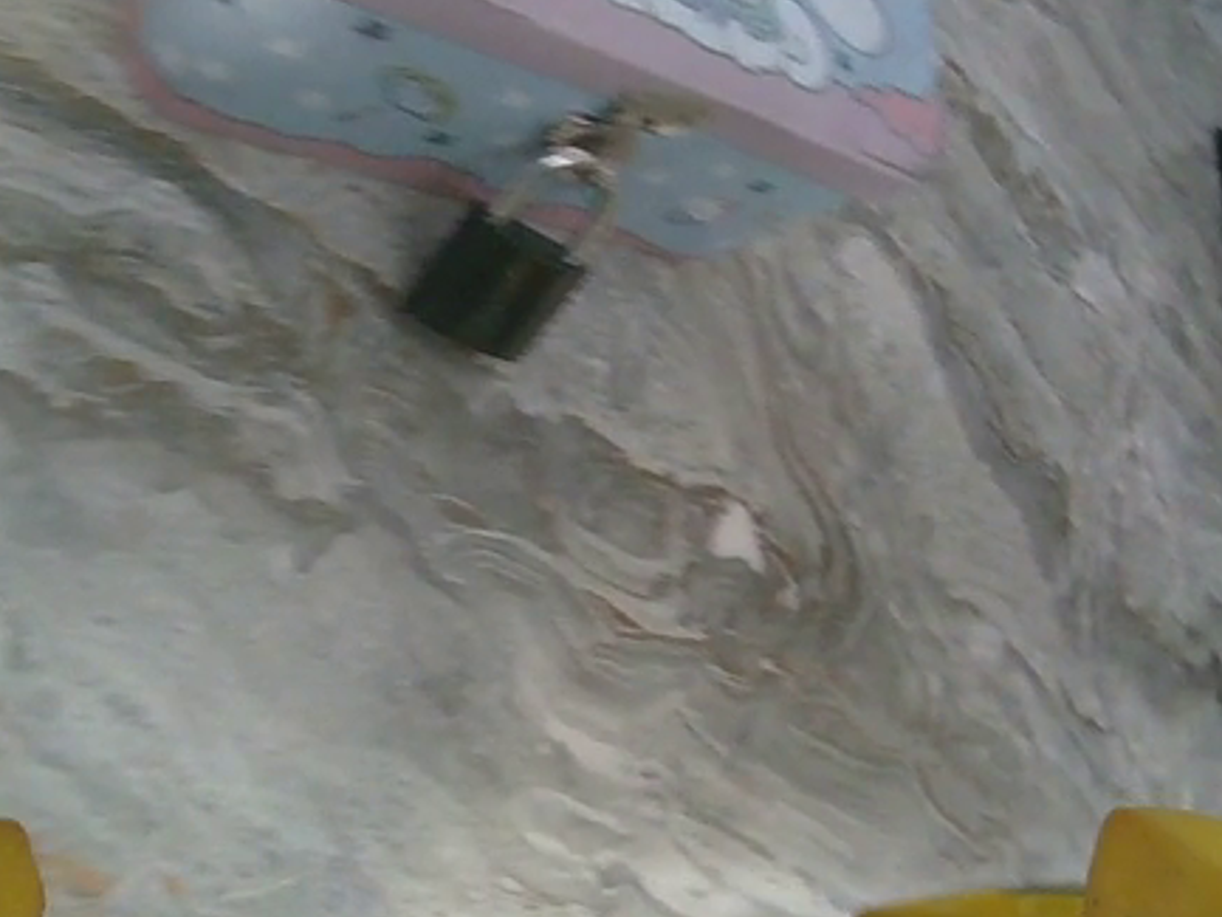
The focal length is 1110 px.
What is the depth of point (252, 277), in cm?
22.7
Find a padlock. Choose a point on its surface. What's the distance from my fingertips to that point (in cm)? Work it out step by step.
Where the fingertips would meet: pixel (557, 878), depth ≈ 9.3 cm
Padlock: pixel (500, 277), depth ≈ 24.1 cm
Ahead = object depth − fingertip depth = 24.1 − 9.3 = 14.8 cm
Right of the fingertips ≈ -1.0 cm
Down from the fingertips ≈ -7.5 cm
Total distance = √(ahead² + right² + down²) = √(14.8² + (-1.0)² + (-7.5)²) = 16.6 cm
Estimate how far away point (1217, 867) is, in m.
0.076
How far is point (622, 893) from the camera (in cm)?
26.4
